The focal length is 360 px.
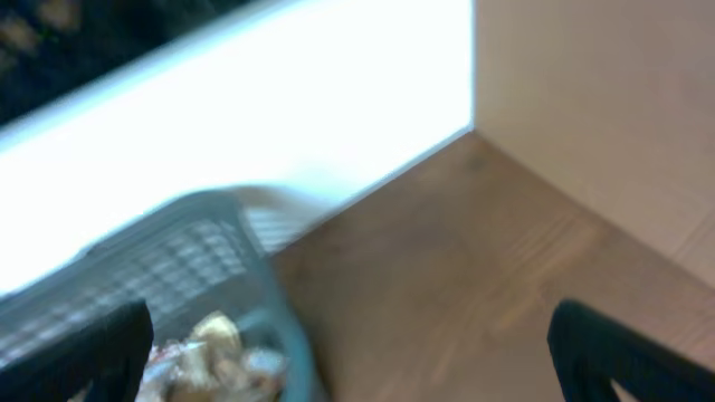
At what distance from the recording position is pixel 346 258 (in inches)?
25.76

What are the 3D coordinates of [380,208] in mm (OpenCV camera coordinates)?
(51, 17, 707)

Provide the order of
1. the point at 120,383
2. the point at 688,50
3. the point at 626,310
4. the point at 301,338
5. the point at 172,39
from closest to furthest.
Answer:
the point at 120,383, the point at 301,338, the point at 688,50, the point at 172,39, the point at 626,310

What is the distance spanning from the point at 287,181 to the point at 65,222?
0.304 m

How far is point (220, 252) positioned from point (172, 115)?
0.601ft

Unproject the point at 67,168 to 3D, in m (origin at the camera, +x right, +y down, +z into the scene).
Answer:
(-0.336, -0.037, 0.421)

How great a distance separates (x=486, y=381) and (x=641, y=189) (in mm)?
340

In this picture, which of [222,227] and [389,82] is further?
[389,82]

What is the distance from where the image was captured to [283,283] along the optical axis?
0.653 meters

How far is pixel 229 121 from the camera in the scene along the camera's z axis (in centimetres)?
49.1

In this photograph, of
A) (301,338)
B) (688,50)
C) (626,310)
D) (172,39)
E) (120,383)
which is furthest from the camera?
(626,310)

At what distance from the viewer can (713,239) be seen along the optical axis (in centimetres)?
45.2

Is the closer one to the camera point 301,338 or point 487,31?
point 301,338

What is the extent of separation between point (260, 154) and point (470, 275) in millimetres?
381

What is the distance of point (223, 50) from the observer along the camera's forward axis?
438 millimetres

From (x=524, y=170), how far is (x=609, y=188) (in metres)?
0.156

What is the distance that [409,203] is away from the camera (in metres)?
0.697

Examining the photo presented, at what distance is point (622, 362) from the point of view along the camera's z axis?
71 millimetres

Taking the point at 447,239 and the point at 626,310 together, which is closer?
the point at 626,310

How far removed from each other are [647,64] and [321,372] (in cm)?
57.8

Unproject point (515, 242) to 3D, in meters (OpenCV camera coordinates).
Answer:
(0.266, 0.071, 0.596)

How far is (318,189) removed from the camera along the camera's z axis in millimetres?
659

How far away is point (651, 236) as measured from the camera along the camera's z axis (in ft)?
1.729
